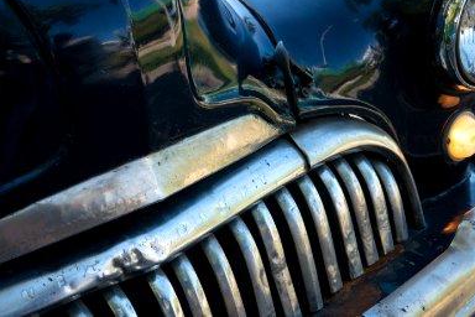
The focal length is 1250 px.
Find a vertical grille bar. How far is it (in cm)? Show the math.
Location: (301, 248)
Opposite edges: (283, 188), (318, 310)
Span in the image = sqrt((318 - 283)**2 + (310 - 188)**2) = 127 px
True span ~ 18.3 cm
Distance from the camera = focal length * true span / span in the image = 1250 * 18.3 / 127 = 180.1 cm
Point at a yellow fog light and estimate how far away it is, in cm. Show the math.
Location: (463, 136)
Opposite edges: (455, 160), (469, 113)
Span in the image = sqrt((469 - 455)**2 + (160 - 113)**2) = 49 px
True span ~ 8.6 cm
Distance from the camera = focal length * true span / span in the image = 1250 * 8.6 / 49 = 219.4 cm
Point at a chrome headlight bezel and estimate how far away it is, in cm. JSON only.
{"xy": [455, 16], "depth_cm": 202.1}
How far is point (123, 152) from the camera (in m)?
1.654
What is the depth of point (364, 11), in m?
2.051
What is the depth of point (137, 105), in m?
1.649
